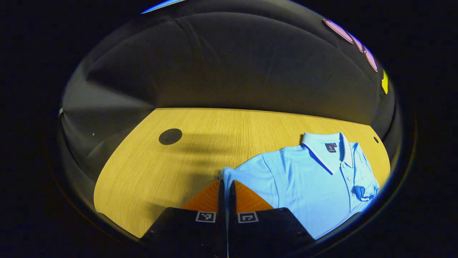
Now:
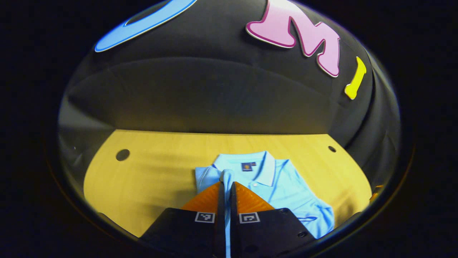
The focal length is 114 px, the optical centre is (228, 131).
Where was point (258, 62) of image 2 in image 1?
[340, 45]
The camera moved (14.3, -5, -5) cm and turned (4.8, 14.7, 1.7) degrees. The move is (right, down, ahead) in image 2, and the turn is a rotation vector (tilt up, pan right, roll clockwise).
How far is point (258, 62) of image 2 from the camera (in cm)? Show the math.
Match in image 1: (340, 45)
Lens distortion: too large to triangulate
Depth by eye ≈ 18.0 cm
